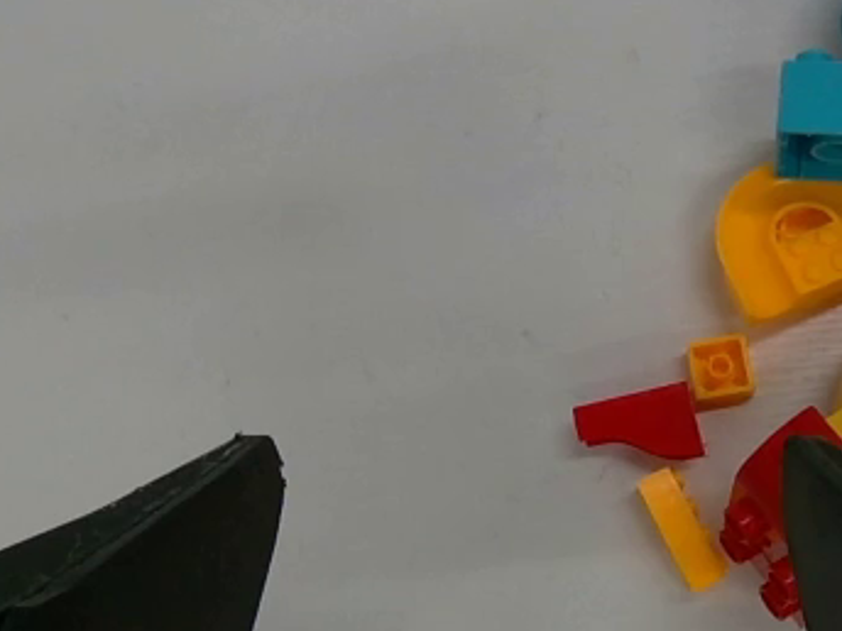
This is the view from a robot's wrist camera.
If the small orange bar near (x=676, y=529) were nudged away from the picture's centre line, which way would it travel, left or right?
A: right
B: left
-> A
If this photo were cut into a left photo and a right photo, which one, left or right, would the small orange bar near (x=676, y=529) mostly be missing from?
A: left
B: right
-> A
